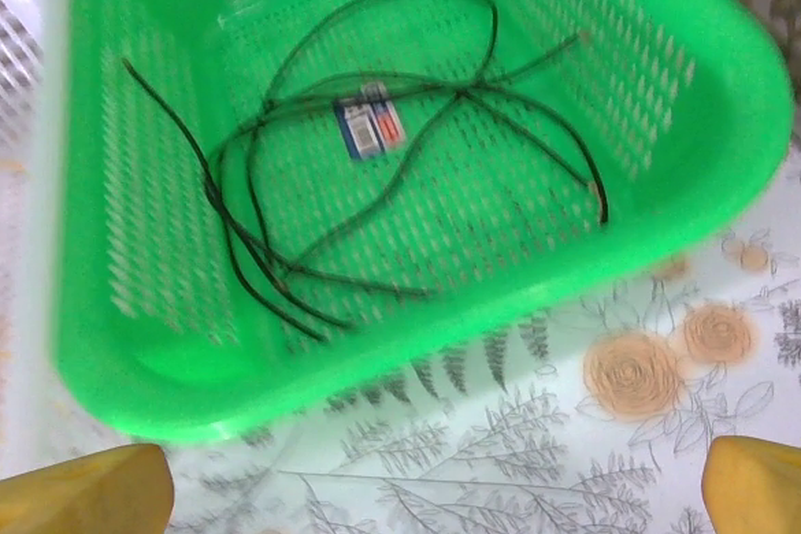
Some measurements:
Query: How much more forward travel do the fingers need to be level with the green basket located at x=671, y=86? (Unit: inches)
Result: 6.0
Query: How far do I need to slide sideways to line up with the green basket located at x=671, y=86? (Unit: inches) Count right as positive.
Result: 3.8
Query: Report the green basket located at x=671, y=86's offset above or below the gripper's aim line in the gripper's own frame. (Unit: inches) Positive means up.
Result: 1.8
